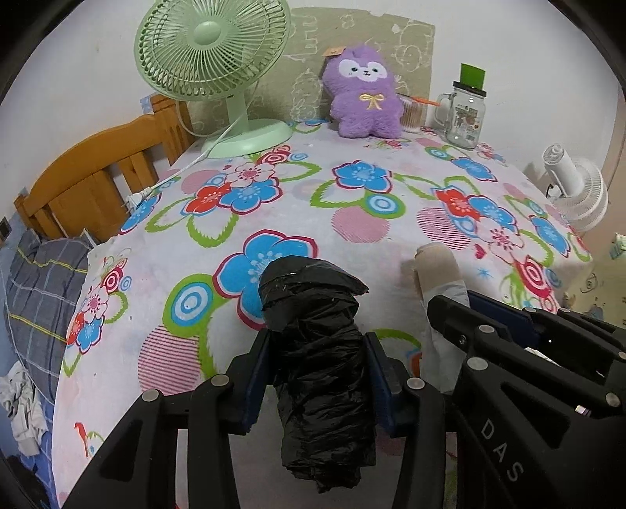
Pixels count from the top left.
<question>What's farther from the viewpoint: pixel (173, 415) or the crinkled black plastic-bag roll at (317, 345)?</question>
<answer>Looks like the crinkled black plastic-bag roll at (317, 345).</answer>
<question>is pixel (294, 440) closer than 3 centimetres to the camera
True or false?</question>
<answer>false</answer>
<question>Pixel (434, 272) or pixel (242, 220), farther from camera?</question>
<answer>That would be pixel (242, 220).</answer>
